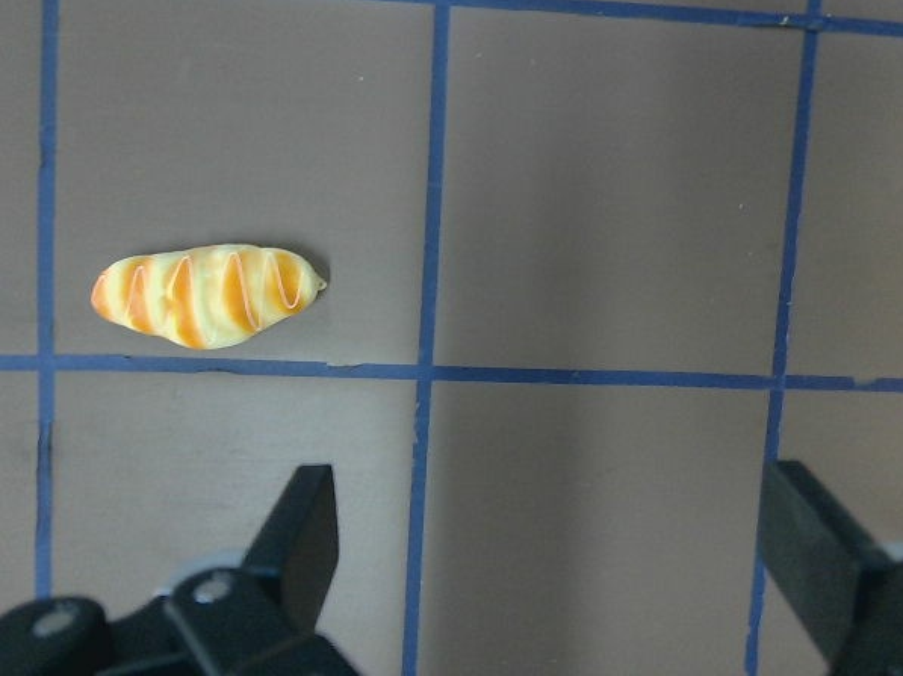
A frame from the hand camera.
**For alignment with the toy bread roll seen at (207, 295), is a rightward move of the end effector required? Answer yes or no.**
No.

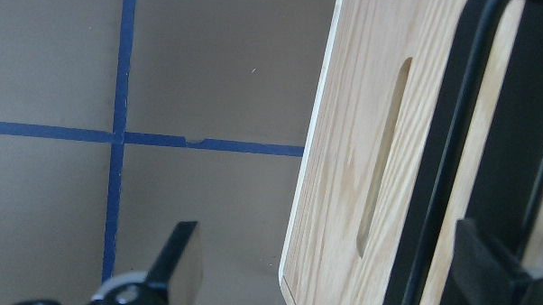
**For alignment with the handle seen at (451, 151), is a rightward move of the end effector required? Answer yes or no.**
Yes.

